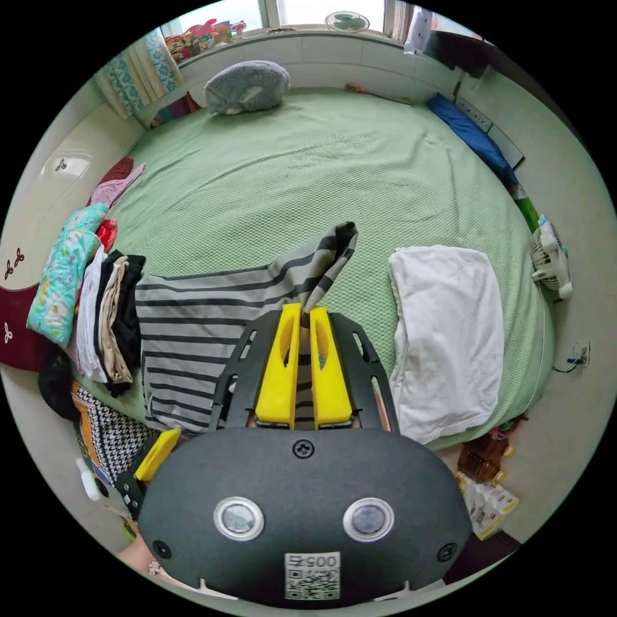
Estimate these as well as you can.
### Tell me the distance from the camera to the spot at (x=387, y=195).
About 32.7 cm.

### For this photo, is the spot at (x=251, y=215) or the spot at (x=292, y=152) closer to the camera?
Going with the spot at (x=251, y=215).

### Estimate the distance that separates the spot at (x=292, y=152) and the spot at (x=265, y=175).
Around 13.2 cm, point to point.

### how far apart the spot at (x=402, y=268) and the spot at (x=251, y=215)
Just about 30.7 cm.

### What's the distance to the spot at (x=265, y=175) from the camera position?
Close to 35.5 cm.

